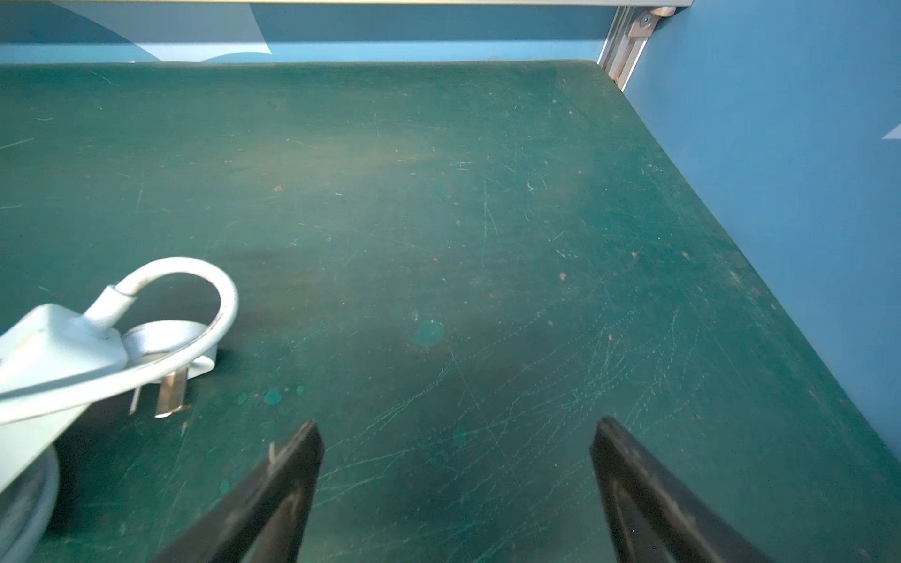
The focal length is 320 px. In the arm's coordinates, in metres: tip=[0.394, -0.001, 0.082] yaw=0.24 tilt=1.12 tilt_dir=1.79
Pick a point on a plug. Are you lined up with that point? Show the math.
Plug: at (166, 340)
Where the gripper would land if lowered vertically: (445, 474)
Gap right in the image ≈ -0.135 m
Gap up in the image ≈ 0.045 m
Image right, in the arm's axes = (cos(yaw), sin(yaw)) = (cos(0.24), sin(0.24)) = (0.971, 0.238)
Image up, in the arm's axes = (-sin(yaw), cos(yaw)) = (-0.238, 0.971)
Move = gap right × image right + gap up × image up = -0.135 × (0.971, 0.238) + 0.045 × (-0.238, 0.971) = (-0.142, 0.012) m
Target = tip + move = (0.394, -0.001) + (-0.142, 0.012) = (0.252, 0.011) m
Distance to move = √((-0.142)² + 0.012²) = 0.143 m
Lined up (within 0.02 m)? 0.143 ≥ 0.02, so no
